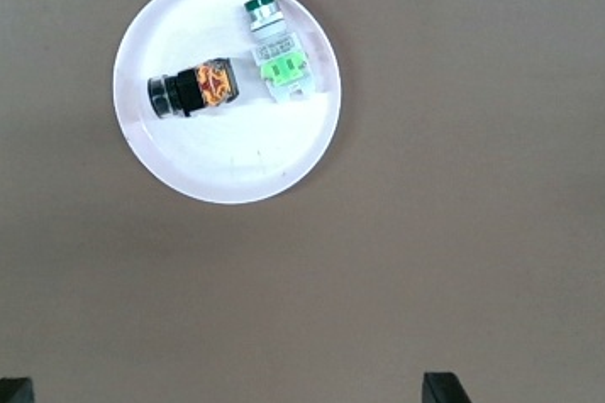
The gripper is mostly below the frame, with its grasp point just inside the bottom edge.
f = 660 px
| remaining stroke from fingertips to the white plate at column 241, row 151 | 38.7 centimetres |
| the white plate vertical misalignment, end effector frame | up 2.0 centimetres |
